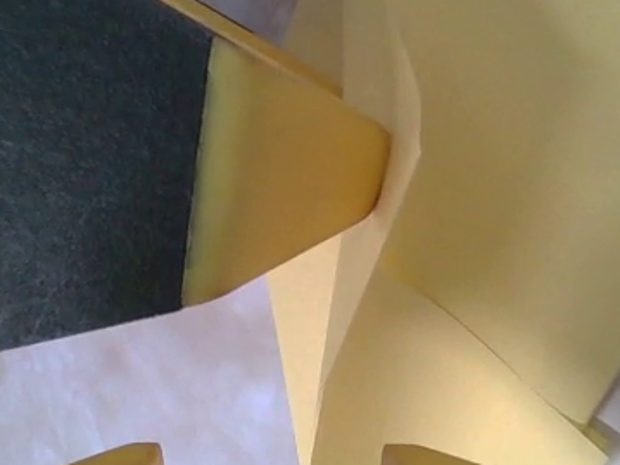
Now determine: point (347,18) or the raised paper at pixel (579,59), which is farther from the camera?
point (347,18)
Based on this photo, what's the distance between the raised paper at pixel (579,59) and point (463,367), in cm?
5.8cm
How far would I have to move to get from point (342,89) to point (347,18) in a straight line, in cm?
1.5cm
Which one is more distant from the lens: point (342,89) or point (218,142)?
point (342,89)
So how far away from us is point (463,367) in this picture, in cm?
13.0cm
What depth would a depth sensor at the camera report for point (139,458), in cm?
8.3cm
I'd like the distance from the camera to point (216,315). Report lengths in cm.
17.8cm
